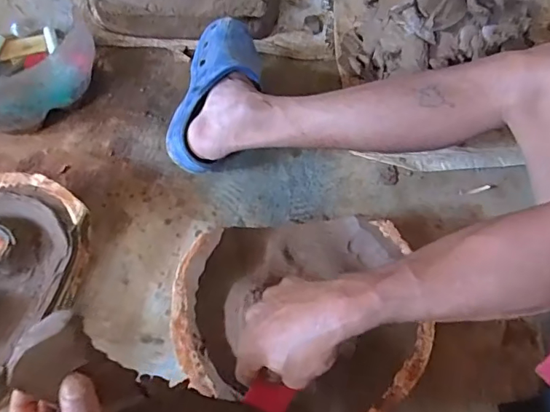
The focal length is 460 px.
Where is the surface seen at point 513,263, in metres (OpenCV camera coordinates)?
(0.183, 0.042, 0.347)

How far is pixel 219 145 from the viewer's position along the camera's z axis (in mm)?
612

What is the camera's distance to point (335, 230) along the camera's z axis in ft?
1.866

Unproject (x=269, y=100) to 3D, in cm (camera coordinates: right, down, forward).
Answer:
(-0.6, -14.1, 59.2)

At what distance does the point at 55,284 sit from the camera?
554 mm

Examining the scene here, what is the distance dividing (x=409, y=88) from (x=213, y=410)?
406 mm

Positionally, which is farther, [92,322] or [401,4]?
[401,4]

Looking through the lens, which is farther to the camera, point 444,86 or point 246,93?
point 246,93

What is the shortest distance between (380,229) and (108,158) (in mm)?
407

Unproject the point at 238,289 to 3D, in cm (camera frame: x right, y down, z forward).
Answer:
(-3.8, 8.8, 52.8)

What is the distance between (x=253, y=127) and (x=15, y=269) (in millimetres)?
318

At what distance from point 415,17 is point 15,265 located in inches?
24.36

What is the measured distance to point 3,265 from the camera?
1.788 ft

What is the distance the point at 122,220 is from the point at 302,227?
24.6cm

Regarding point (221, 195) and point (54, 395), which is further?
point (221, 195)

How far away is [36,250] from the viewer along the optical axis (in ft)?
1.861

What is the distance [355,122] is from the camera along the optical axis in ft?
1.813

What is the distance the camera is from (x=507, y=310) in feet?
1.178

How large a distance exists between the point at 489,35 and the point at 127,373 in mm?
624

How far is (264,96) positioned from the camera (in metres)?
0.593

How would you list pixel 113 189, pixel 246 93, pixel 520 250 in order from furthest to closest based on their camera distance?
pixel 113 189 → pixel 246 93 → pixel 520 250

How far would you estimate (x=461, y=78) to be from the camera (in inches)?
20.59

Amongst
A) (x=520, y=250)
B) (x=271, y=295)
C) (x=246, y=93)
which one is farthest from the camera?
(x=246, y=93)
